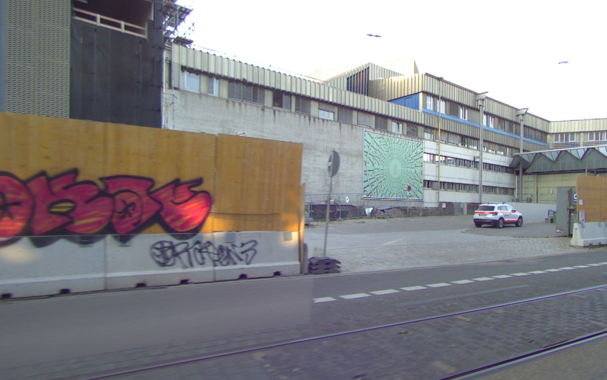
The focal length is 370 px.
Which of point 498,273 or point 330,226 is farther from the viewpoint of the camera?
point 330,226

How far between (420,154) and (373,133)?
7932 mm

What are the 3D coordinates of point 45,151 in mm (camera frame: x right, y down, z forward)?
(-4462, -637, 6770)

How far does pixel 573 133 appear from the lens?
61106 mm

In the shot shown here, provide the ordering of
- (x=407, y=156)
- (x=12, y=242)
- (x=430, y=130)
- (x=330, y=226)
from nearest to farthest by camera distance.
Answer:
1. (x=12, y=242)
2. (x=330, y=226)
3. (x=407, y=156)
4. (x=430, y=130)

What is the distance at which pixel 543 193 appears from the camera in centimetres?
5218

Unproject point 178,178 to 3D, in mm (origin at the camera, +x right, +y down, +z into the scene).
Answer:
(-2517, -215, 7686)

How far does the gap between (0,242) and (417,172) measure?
128 ft

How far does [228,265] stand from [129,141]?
3.07m

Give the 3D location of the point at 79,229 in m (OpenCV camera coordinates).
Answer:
(-4.07, 0.69, 7.00)

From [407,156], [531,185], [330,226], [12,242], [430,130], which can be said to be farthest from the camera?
[531,185]

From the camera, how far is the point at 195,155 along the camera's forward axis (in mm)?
7826

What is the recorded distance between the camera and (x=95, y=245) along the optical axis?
7.07 m

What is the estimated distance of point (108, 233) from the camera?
23.6 feet

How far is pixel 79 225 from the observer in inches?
276

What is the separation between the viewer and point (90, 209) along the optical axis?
7.09m

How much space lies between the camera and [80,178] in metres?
7.00

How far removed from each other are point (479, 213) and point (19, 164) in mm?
24578

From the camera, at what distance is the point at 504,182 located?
53.6 metres

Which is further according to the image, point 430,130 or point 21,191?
point 430,130

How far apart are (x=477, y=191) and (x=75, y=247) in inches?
1898

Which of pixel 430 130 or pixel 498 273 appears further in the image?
pixel 430 130

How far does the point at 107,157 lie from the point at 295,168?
3838 millimetres
